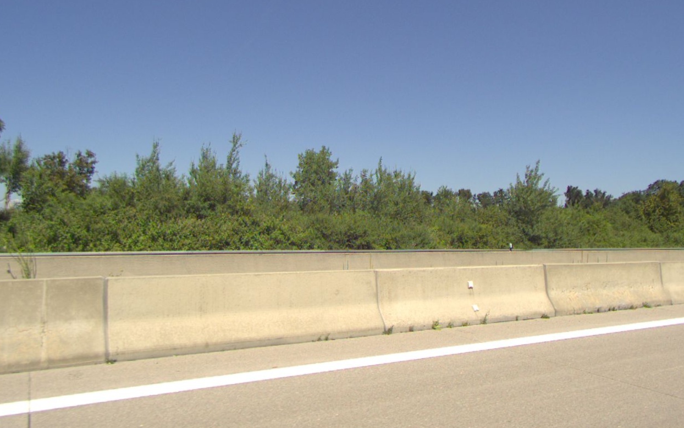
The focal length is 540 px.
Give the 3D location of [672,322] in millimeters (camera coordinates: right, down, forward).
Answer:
(4970, 1575, 8143)

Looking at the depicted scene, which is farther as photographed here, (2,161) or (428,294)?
(2,161)

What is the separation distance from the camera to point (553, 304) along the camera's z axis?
9.20 metres

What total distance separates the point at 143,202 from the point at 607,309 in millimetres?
27884

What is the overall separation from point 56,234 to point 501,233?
31.8 meters

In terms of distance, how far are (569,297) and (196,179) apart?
28784 millimetres

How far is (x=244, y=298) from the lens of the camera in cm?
655

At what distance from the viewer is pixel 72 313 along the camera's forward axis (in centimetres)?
556

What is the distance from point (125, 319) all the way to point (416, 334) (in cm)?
355

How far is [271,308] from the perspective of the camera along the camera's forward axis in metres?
6.71

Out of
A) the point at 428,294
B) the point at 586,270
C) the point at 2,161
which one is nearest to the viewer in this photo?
the point at 428,294

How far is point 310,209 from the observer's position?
3919 cm

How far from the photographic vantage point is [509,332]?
7304 mm

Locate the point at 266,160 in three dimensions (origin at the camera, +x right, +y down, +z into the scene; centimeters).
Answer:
(-609, -415, 4385)

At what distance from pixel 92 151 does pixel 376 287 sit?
100 feet

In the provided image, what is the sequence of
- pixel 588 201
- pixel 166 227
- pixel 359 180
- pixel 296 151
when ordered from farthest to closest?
1. pixel 588 201
2. pixel 296 151
3. pixel 359 180
4. pixel 166 227

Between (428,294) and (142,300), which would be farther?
(428,294)

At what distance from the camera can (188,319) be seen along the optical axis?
6151mm

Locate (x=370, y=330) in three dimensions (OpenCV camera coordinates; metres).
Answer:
(0.39, 1.49, 7.19)

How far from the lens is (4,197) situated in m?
33.4

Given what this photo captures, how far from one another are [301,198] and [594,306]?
30.3 metres

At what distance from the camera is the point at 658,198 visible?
6114 cm

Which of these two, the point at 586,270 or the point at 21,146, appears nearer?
the point at 586,270
